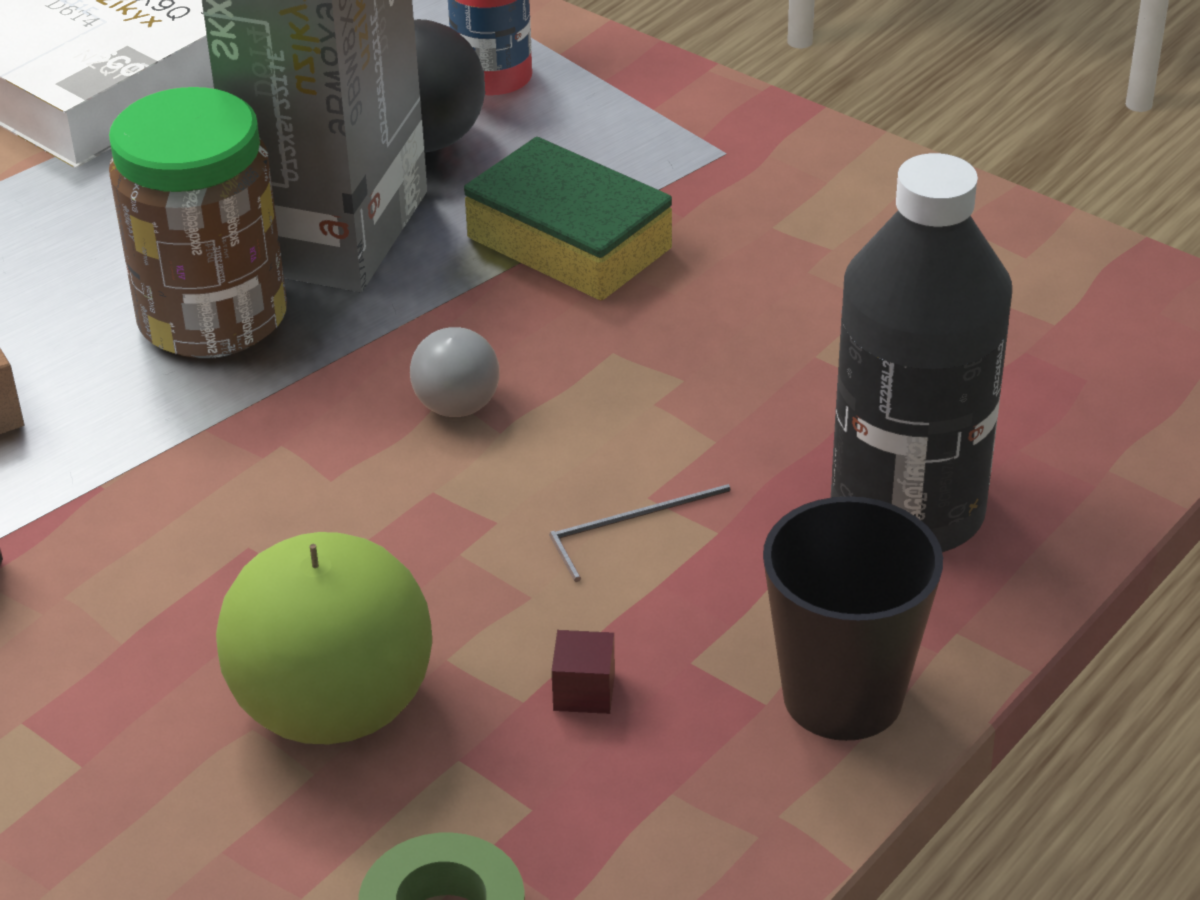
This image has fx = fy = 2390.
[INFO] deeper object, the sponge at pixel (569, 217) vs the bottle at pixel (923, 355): sponge
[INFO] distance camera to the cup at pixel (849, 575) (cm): 93
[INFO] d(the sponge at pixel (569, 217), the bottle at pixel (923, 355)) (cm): 26
